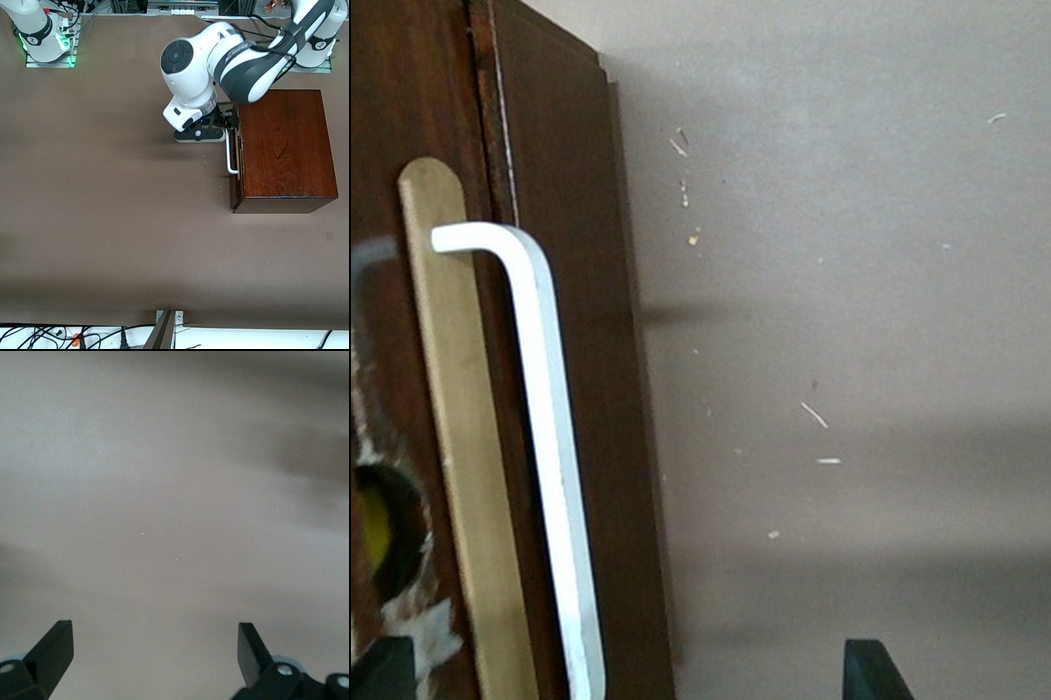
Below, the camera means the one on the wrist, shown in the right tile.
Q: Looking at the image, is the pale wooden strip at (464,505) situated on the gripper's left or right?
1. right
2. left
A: 2.
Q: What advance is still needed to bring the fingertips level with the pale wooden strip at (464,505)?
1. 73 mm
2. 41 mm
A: 2.
